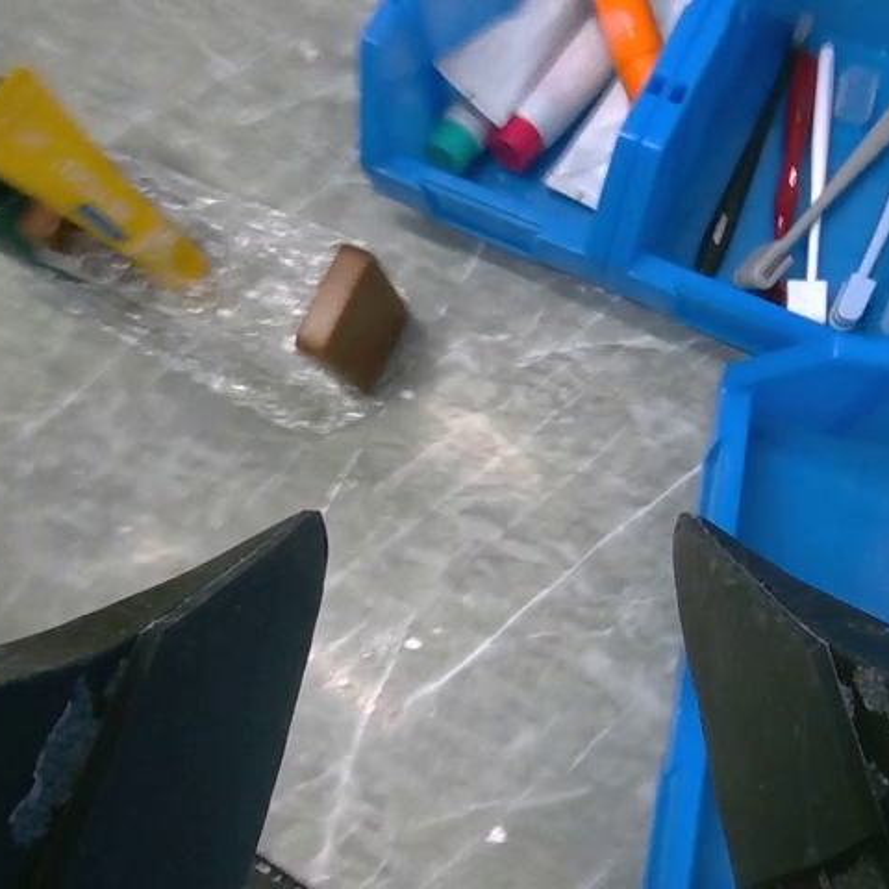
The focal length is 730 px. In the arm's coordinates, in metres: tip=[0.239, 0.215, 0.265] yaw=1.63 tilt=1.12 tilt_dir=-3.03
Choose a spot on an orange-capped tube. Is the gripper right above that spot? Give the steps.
Orange-capped tube: pixel (628, 41)
Spot straight below the gripper: (567, 588)
Error right in the image ≈ 0.041 m
Error up in the image ≈ 0.302 m
Image right, in the arm's axes = (cos(yaw), sin(yaw)) = (cos(1.63), sin(1.63)) = (-0.059, 0.998)
Image up, in the arm's axes = (-sin(yaw), cos(yaw)) = (-0.998, -0.059)
Move = error right × image right + error up × image up = 0.041 × (-0.059, 0.998) + 0.302 × (-0.998, -0.059) = (-0.304, 0.023) m
Goal = tip + move = (0.239, 0.215) + (-0.304, 0.023) = (-0.065, 0.238) m
Length of the move = √((-0.304)² + 0.023²) = 0.305 m
Lined up (within 0.02 m)? 0.305 ≥ 0.02, so no
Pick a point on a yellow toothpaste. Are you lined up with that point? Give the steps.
Yellow toothpaste: pixel (12, 130)
Spot straight below the gripper: (567, 588)
Error right in the image ≈ -0.232 m
Error up in the image ≈ 0.188 m
Image right, in the arm's axes = (cos(yaw), sin(yaw)) = (cos(1.63), sin(1.63)) = (-0.059, 0.998)
Image up, in the arm's axes = (-sin(yaw), cos(yaw)) = (-0.998, -0.059)
Move = error right × image right + error up × image up = -0.232 × (-0.059, 0.998) + 0.188 × (-0.998, -0.059) = (-0.174, -0.243) m
Goal = tip + move = (0.239, 0.215) + (-0.174, -0.243) = (0.065, -0.028) m
Length of the move = √((-0.174)² + (-0.243)²) = 0.299 m
Lined up (within 0.02 m)? 0.299 ≥ 0.02, so no
